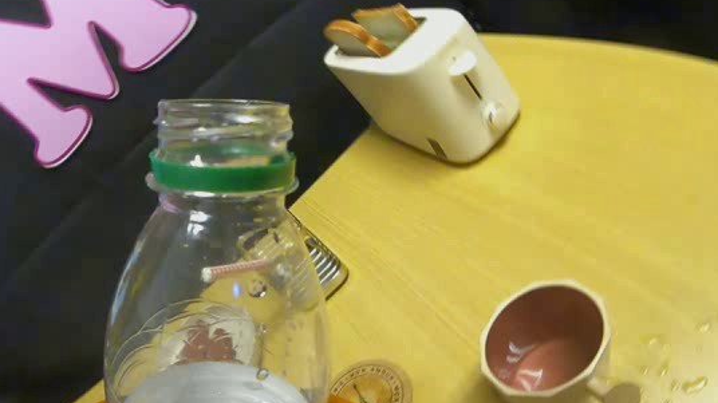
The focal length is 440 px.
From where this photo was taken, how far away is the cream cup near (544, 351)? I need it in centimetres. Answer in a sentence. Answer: That's 27.6cm.
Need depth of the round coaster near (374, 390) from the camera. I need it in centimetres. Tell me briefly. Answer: Estimated at 35.5cm.
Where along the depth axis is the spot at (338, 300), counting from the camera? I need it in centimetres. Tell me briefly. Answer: Close to 47.8cm.
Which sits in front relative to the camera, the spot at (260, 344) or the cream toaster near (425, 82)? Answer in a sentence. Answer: The spot at (260, 344) is the nearer one.
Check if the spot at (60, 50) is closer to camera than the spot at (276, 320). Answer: No
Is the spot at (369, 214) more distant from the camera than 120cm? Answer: No
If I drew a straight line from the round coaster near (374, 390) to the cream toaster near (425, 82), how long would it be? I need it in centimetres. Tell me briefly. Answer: Roughly 33.6cm in a straight line.
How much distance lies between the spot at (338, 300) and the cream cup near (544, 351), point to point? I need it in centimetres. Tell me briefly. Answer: Looks like 25.8cm.
